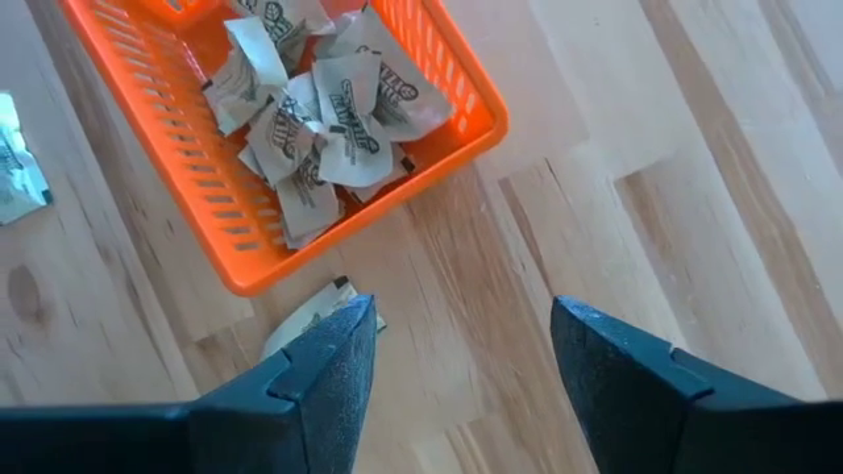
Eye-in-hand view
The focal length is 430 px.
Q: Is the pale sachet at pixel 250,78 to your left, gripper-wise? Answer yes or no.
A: yes
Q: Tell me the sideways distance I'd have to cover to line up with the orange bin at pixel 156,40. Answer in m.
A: left 0.131 m
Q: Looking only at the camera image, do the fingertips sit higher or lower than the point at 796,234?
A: lower
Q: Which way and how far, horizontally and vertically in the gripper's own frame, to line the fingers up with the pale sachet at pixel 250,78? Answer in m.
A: left 0.087 m; up 0.056 m
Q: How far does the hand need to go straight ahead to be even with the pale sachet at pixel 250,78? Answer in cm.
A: 9.9 cm
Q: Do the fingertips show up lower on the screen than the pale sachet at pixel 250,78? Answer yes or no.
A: yes
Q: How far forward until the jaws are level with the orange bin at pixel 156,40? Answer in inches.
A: 4.3 in
